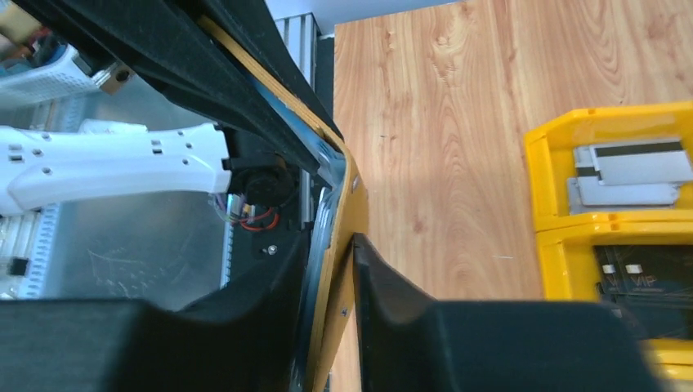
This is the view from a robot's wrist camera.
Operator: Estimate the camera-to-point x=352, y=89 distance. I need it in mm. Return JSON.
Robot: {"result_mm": 534}
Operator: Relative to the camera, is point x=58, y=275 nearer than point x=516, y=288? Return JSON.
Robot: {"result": false}
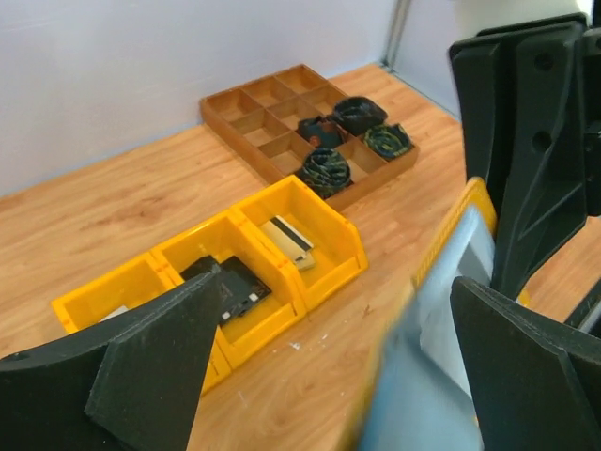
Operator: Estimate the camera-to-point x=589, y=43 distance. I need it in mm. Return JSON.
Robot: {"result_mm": 161}
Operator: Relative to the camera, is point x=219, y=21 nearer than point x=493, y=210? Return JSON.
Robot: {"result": false}
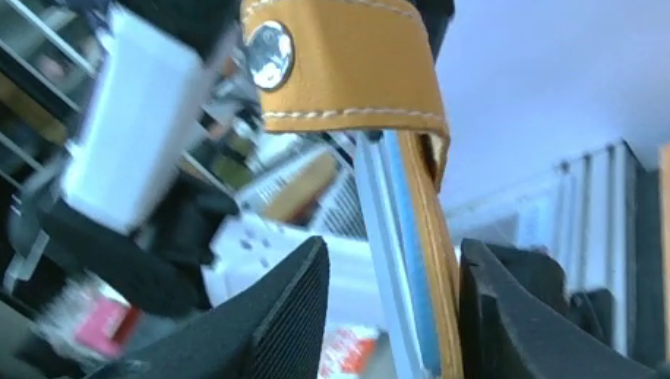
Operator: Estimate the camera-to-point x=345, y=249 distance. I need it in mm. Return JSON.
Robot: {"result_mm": 460}
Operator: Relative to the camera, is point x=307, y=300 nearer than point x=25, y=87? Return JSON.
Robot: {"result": true}
